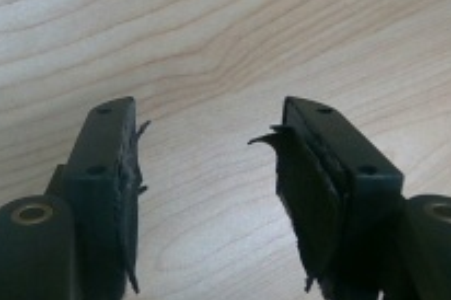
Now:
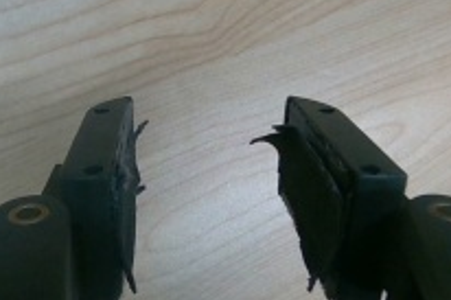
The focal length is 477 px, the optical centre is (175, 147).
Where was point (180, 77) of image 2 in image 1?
[187, 112]
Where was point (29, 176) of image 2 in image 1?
hidden
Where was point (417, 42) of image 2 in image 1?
[403, 77]
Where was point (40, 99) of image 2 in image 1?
[62, 133]
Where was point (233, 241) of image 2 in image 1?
[237, 262]
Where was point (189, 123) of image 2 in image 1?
[195, 153]
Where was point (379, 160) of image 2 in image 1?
on the gripper
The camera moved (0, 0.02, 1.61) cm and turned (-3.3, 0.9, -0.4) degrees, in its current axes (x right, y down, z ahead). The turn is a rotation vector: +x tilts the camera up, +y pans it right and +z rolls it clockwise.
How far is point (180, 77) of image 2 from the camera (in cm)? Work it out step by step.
Match in image 1: (187, 112)
Lens distortion: small
Without the rotation = (187, 112) rotated by (3.3, -0.9, 0.4) degrees = (180, 84)
Shift in y = 84 − 77 = 7 px, too small to triangulate
Estimated depth ≈ 15.2 cm
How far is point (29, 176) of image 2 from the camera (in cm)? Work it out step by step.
Match in image 1: hidden, so can't triangulate
Estimated depth ≈ 13.9 cm
